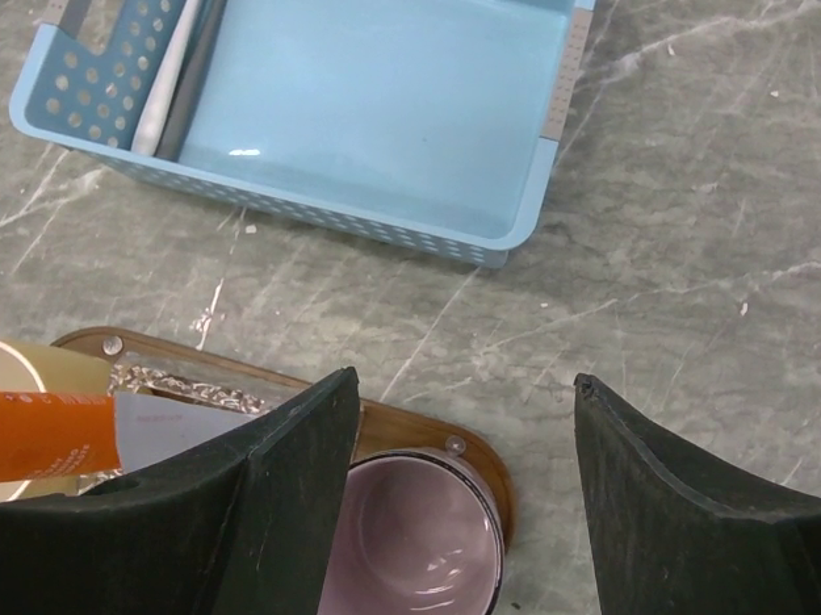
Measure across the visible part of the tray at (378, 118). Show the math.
Actual span ≈ 29.0 cm
Edge pixels: (25, 133), (561, 133)
Span in pixels = 561 - 25 = 536 px
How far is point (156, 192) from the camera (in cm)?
38.8
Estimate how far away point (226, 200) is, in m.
0.371
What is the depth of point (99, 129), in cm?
35.7
